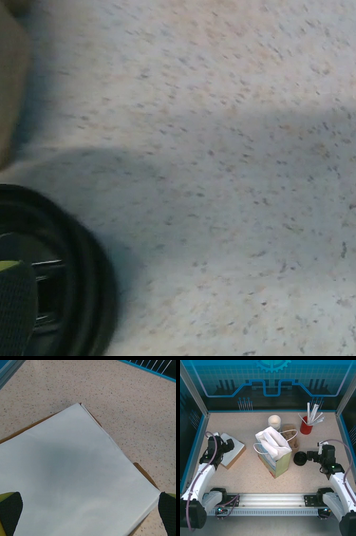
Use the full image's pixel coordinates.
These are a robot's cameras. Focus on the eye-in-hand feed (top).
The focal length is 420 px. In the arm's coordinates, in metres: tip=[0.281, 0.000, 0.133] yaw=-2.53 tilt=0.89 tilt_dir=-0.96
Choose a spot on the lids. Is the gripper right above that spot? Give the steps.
Lids: pixel (73, 267)
Spot straight below the gripper: (232, 303)
Gap right in the picture ≈ -0.059 m
Gap up in the picture ≈ 0.010 m
Picture right, in the arm's axes = (cos(yaw), sin(yaw)) = (cos(-2.53), sin(-2.53)) = (-0.819, -0.574)
Picture up, in the arm's axes = (-sin(yaw), cos(yaw)) = (0.574, -0.819)
Move = gap right × picture right + gap up × picture up = -0.059 × (-0.819, -0.574) + 0.010 × (0.574, -0.819) = (0.054, 0.026) m
New position = tip + move = (0.281, 0.000) + (0.054, 0.026) = (0.335, 0.026) m
Length of the move = √(0.054² + 0.026²) = 0.060 m
Lined up (within 0.02 m)? 0.060 ≥ 0.02, so no
